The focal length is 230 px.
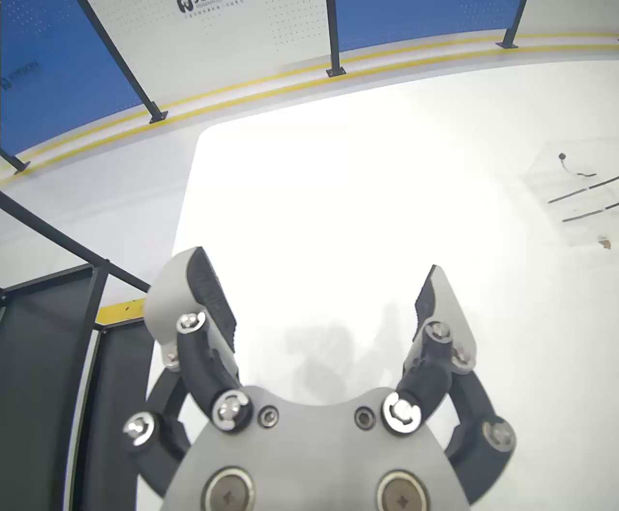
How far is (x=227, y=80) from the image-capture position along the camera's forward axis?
5.603ft

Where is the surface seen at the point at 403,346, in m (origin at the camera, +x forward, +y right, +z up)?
(0.162, 0.063, -0.064)

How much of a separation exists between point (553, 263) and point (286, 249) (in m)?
0.23

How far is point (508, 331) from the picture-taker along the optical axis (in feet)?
0.52

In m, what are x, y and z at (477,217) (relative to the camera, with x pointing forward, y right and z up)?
(0.213, 0.152, 0.036)

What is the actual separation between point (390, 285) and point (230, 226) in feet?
0.55

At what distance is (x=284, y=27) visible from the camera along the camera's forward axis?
4.843ft

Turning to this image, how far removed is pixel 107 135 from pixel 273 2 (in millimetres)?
1632

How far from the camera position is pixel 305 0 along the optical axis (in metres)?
1.36

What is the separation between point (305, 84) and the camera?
1659mm

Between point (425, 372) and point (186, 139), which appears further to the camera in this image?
point (186, 139)

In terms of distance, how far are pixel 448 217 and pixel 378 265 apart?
8.6 centimetres

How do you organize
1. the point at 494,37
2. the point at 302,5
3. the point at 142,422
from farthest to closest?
the point at 494,37 → the point at 302,5 → the point at 142,422

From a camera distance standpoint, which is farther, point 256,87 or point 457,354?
point 256,87

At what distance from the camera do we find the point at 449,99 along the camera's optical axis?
12.83 inches

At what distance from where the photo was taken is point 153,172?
146.6 cm

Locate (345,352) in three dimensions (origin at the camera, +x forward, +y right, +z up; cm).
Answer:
(16.5, 2.2, -6.9)

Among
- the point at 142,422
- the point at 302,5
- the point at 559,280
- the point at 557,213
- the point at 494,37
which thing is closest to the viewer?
the point at 142,422

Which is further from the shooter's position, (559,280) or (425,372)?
(559,280)

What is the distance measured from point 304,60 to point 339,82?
341 millimetres

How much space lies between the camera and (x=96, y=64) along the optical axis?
143.4 centimetres

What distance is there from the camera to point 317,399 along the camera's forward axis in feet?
0.49

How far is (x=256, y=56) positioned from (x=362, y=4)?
78.5 cm
